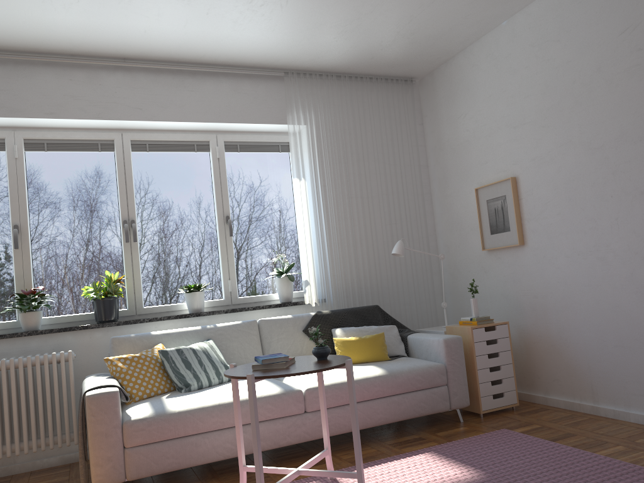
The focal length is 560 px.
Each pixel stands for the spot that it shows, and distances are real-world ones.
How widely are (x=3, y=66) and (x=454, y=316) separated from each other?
4117 mm

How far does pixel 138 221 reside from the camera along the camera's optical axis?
4.46 metres

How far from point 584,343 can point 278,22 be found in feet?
10.0

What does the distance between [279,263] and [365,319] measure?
95 centimetres

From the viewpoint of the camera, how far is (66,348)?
3932 millimetres

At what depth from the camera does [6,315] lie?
4033 millimetres

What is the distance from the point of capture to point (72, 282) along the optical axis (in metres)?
4.23

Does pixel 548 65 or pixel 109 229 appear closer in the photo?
pixel 548 65

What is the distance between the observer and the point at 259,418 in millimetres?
3270

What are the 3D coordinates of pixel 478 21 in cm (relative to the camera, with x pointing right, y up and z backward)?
(119, 174, -422)

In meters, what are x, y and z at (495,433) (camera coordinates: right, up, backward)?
(1.09, -1.14, -3.50)

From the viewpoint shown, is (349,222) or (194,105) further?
(349,222)

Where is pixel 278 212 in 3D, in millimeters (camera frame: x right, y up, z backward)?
(-382, 345, -4938)

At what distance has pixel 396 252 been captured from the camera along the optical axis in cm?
446

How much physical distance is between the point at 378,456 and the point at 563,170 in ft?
7.49

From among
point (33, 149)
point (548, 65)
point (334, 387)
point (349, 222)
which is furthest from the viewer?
point (349, 222)

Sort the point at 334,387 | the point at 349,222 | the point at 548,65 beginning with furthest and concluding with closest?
1. the point at 349,222
2. the point at 548,65
3. the point at 334,387

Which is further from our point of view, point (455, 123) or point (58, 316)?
point (455, 123)

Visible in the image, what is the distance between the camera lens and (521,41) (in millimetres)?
4127

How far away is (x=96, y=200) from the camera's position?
4352mm

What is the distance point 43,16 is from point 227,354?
2.51 meters

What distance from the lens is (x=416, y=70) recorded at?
5.07 meters

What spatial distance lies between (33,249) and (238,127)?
6.11ft
